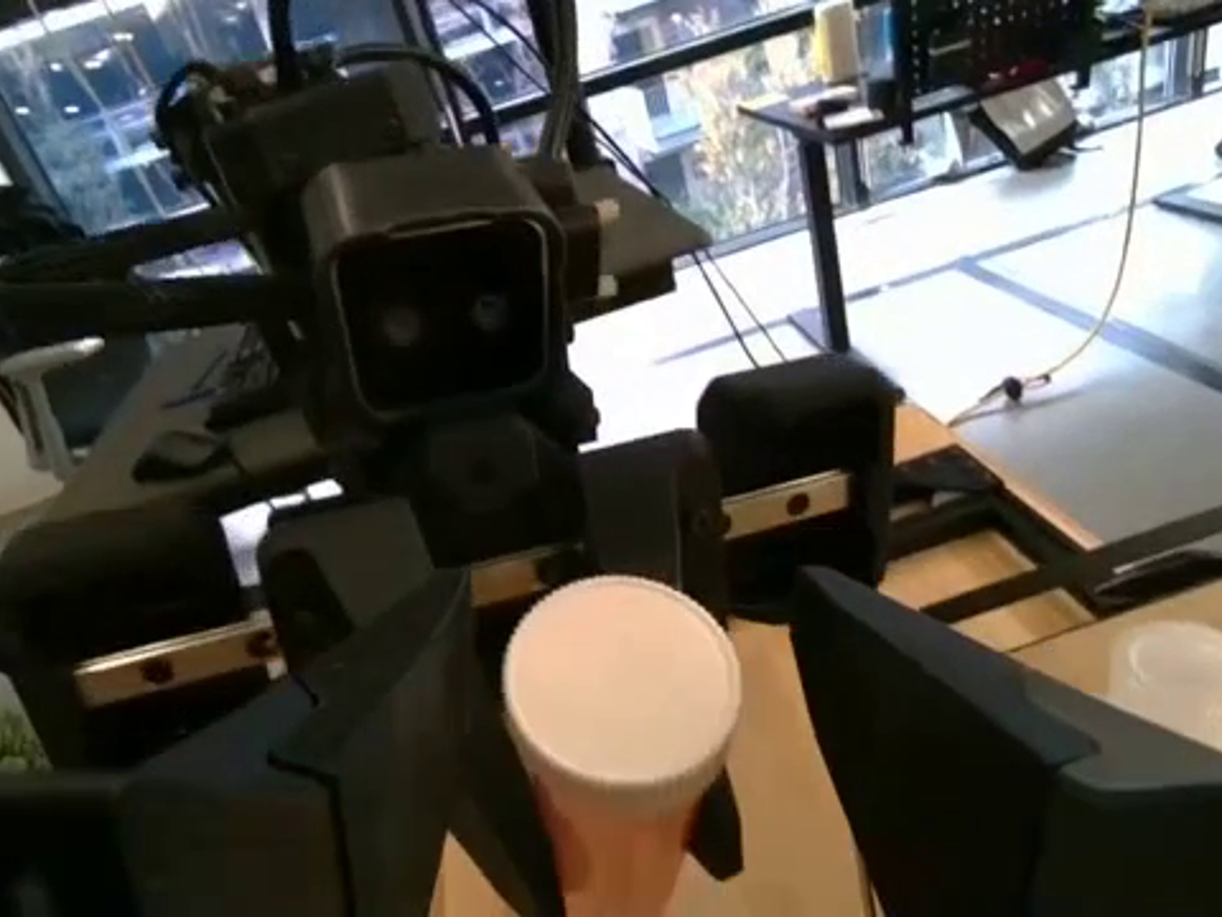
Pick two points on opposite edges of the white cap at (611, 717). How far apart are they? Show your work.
Real size ≈ 2.4 cm
Edge pixels: (588, 794), (653, 582)
Size in pixels = √((653 - 588)² + (794 - 582)²) = 222 px
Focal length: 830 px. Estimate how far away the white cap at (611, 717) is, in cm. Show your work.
Distance = focal length × real size / size in pixels = 830 × 2.4 / 222 = 9.0 cm
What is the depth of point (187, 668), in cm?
15.4
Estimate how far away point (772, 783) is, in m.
0.45
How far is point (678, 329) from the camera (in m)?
3.14
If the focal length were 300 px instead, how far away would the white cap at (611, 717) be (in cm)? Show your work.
Distance = focal length × real size / size in pixels = 300 × 2.4 / 222 = 3.2 cm
